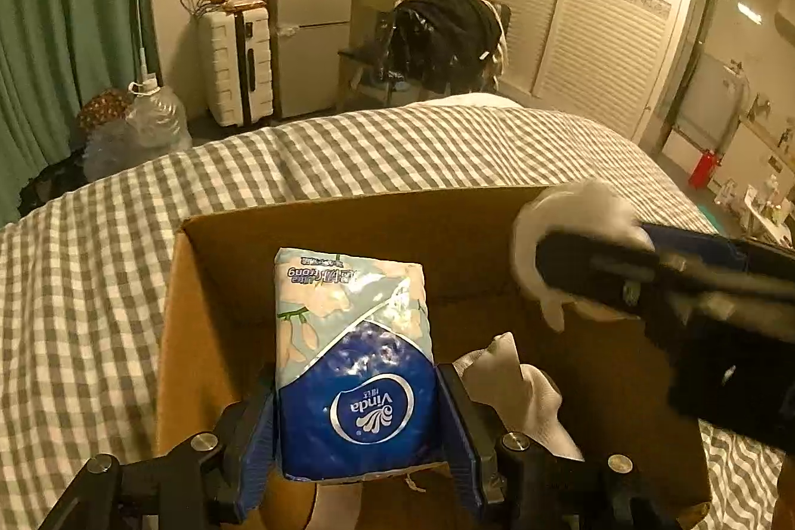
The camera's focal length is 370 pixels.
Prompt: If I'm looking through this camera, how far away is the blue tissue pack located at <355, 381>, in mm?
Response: 98 millimetres.

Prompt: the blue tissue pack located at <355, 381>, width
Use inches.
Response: 1.8 inches.

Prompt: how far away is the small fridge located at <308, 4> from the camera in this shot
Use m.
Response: 1.279 metres.

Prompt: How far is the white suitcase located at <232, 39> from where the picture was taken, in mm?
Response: 1186 millimetres.

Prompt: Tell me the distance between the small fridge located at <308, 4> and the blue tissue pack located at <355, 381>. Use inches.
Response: 67.5 inches.

